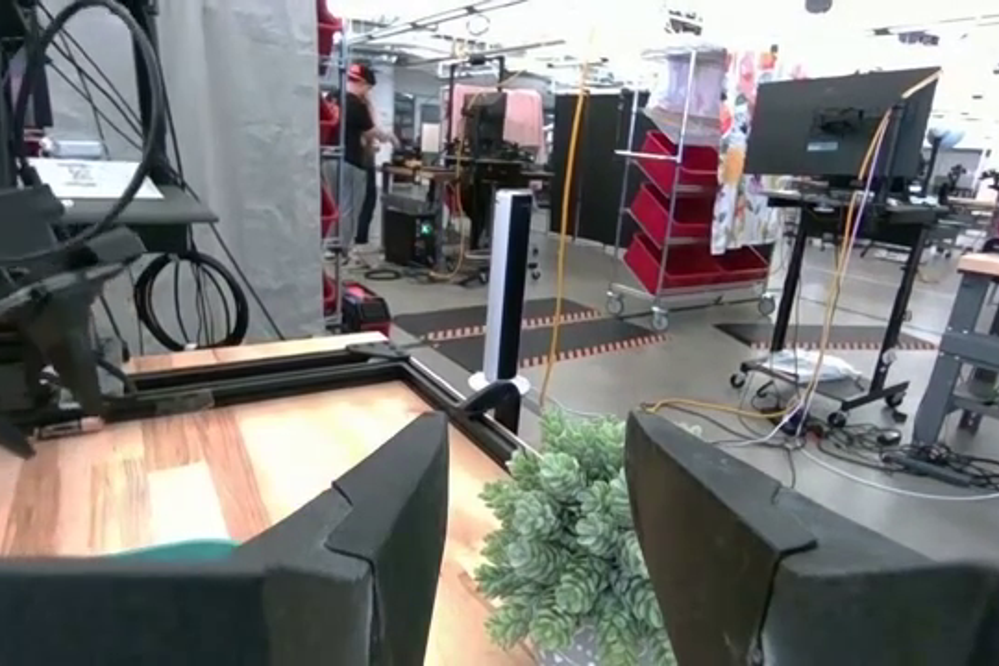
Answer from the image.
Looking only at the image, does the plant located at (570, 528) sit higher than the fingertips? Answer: no
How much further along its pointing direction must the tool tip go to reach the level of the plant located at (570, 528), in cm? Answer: 13
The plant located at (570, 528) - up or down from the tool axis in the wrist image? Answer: down
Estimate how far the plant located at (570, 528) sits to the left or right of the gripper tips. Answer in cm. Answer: 3 right
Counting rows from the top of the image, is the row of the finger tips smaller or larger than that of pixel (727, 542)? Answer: smaller
